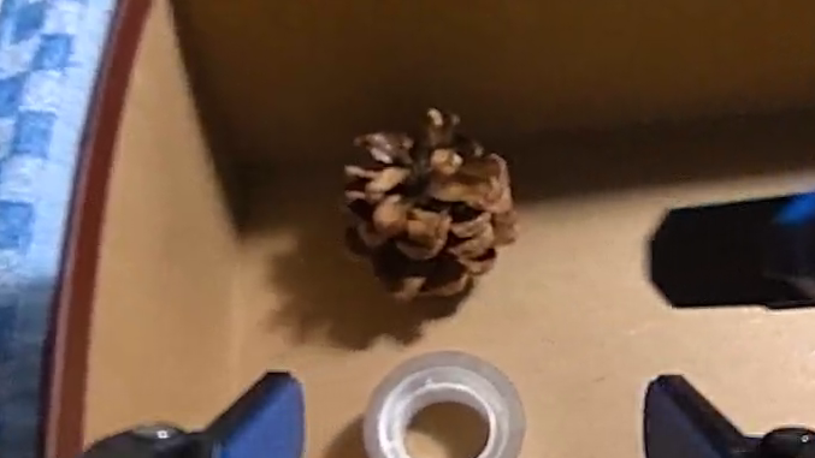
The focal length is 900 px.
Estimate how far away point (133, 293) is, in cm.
17.9
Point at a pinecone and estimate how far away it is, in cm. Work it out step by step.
Pixel: (430, 202)
Opposite edges: (366, 257), (483, 148)
Apparent span = √((483 - 366)² + (257 - 148)²) = 160 px
Physical span ≈ 4.5 cm
Distance = focal length · physical span / apparent span = 900 · 4.5 / 160 = 25.3 cm
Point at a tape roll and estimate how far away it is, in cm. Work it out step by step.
Pixel: (423, 381)
Opposite edges: (364, 422), (522, 444)
Apparent span = √((522 - 364)² + (444 - 422)²) = 160 px
Physical span ≈ 4.1 cm
Distance = focal length · physical span / apparent span = 900 · 4.1 / 160 = 23.1 cm
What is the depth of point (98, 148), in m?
0.17
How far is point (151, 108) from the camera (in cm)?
20.0
